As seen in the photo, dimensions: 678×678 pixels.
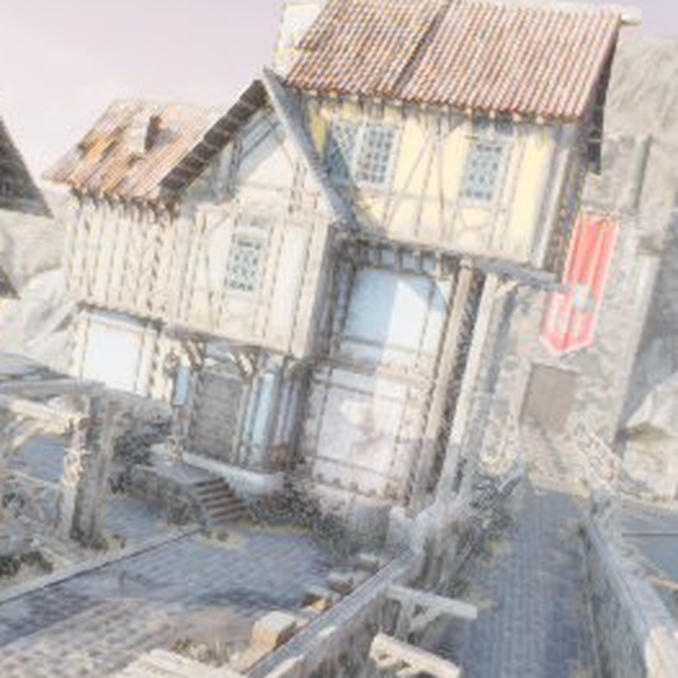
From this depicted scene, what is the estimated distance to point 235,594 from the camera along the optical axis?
14.2 metres

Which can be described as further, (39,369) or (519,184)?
(519,184)

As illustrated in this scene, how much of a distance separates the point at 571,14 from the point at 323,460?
1176cm

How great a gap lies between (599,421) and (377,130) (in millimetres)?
37186

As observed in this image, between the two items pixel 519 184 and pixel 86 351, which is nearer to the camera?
pixel 519 184

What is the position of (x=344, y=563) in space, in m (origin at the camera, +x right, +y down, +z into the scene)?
(0.12, 4.84, 17.17)

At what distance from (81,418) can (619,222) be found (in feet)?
148

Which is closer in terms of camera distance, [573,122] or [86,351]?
[573,122]

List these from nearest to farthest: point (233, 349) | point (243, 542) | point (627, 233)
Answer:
point (243, 542)
point (233, 349)
point (627, 233)

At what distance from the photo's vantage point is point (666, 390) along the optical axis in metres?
51.4

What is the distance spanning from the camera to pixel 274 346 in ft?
63.3

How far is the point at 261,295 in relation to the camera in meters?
19.6

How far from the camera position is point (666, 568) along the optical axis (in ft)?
73.2

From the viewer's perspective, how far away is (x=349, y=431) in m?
19.8

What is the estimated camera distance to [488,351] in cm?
5275

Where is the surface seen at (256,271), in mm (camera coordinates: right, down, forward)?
(-1914, -1463, 19656)

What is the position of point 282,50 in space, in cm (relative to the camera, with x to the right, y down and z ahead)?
(-142, -720, 2208)

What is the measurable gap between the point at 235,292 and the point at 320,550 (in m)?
6.44

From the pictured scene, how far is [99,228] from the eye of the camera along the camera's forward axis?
2324cm

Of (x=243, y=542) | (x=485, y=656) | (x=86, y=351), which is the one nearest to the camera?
(x=243, y=542)

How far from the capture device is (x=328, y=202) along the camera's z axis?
1825cm

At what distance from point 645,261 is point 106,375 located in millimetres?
37704

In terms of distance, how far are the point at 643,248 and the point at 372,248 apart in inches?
1429
